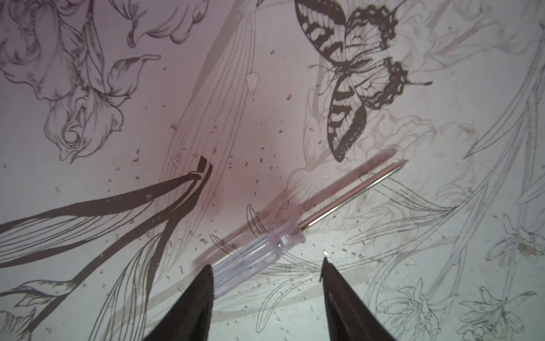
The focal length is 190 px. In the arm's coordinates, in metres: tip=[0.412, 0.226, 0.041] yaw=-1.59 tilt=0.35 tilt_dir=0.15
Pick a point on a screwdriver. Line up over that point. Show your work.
Screwdriver: pixel (294, 233)
Going straight down, the gripper lands at: (268, 244)
Error right in the picture ≈ 0.017 m
Error up in the picture ≈ 0.007 m
Picture right, in the arm's axes = (cos(yaw), sin(yaw)) = (cos(-1.59), sin(-1.59)) = (-0.019, -1.000)
Picture up, in the arm's axes = (-sin(yaw), cos(yaw)) = (1.000, -0.019)
Move = error right · picture right + error up · picture up = 0.017 · (-0.019, -1.000) + 0.007 · (1.000, -0.019) = (0.007, -0.017) m
New position = tip + move = (0.412, 0.226) + (0.007, -0.017) = (0.419, 0.209) m
Length of the move = √(0.007² + (-0.017)²) = 0.018 m
Lined up before moving (within 0.02 m)? 0.018 < 0.02, so yes
